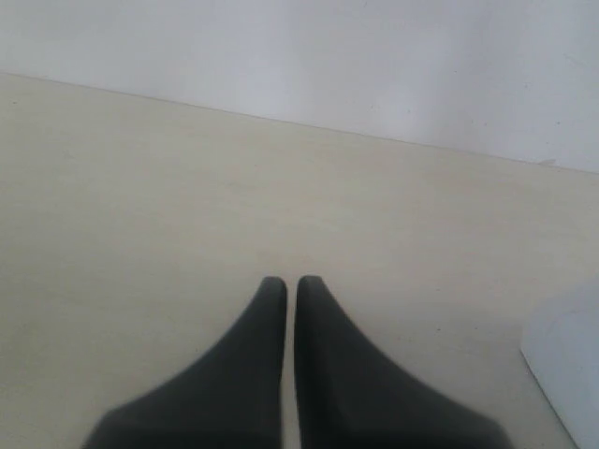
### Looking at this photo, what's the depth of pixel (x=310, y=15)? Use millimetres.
Approximately 598 mm.

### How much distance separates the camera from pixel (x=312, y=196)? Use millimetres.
Approximately 520 mm.

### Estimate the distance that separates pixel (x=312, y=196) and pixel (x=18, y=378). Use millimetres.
Approximately 321 mm.

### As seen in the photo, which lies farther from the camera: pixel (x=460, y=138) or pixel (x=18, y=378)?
Pixel (x=460, y=138).

